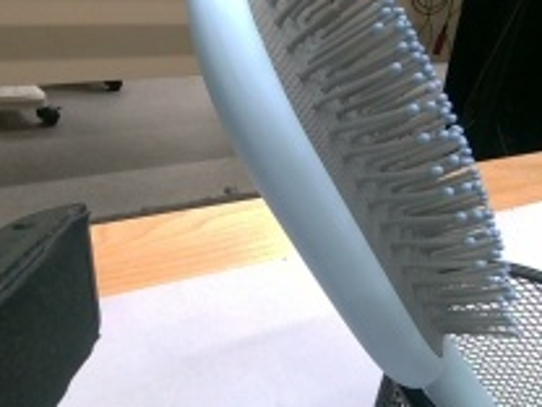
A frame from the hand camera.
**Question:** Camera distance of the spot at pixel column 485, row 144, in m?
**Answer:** 1.46

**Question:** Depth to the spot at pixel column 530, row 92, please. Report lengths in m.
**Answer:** 1.39

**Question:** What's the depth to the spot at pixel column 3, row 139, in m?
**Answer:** 1.66

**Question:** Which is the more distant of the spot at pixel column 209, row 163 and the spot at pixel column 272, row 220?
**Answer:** spot at pixel column 209, row 163

